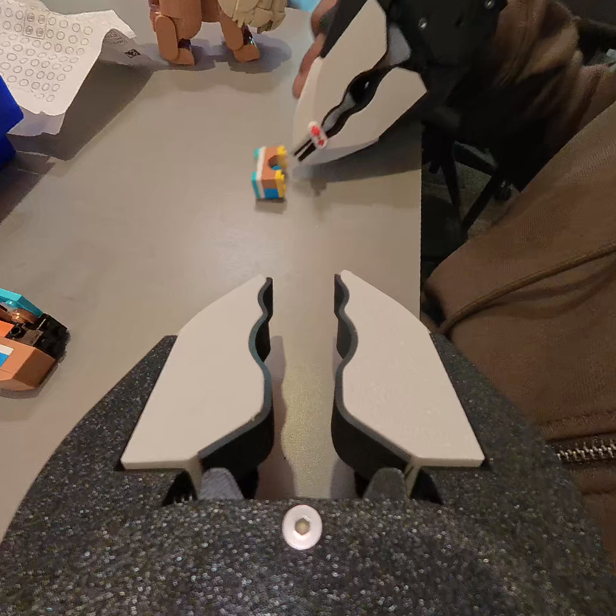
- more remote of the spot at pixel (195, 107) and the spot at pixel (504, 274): spot at pixel (195, 107)
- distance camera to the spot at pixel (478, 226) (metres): 1.25
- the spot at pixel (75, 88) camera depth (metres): 0.22
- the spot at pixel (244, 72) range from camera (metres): 0.31
